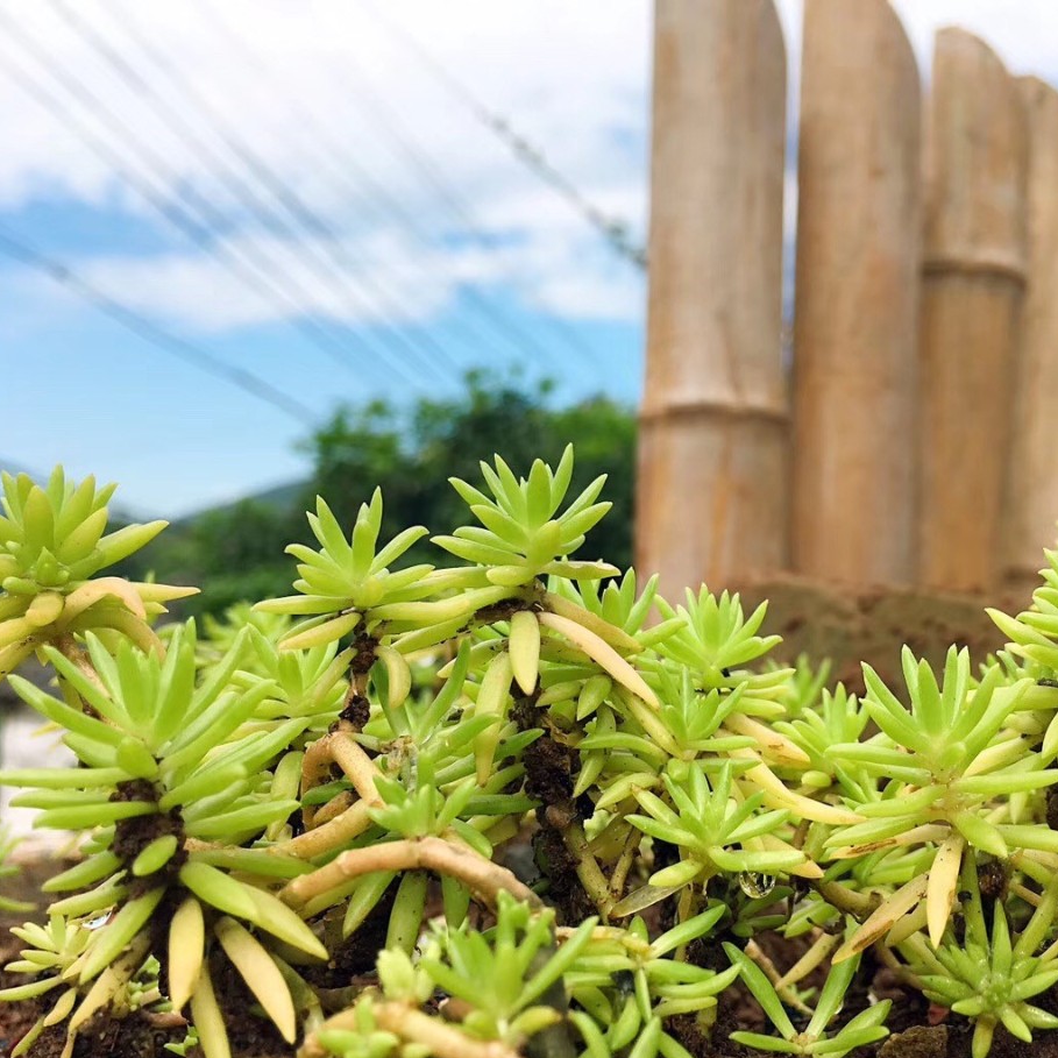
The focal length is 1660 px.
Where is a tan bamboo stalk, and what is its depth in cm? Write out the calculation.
Pixel: (968, 306)
Opposite edges: (959, 587), (972, 37)
Size in pixels = sqrt((972 - 959)^2 + (587 - 37)^2) = 550 px
Physical size ≈ 43.0 cm
Depth = focal length * physical size / size in pixels = 1660 * 43.0 / 550 = 129.8 cm
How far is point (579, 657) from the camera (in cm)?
60.5
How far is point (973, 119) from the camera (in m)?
1.298
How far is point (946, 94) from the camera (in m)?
1.300
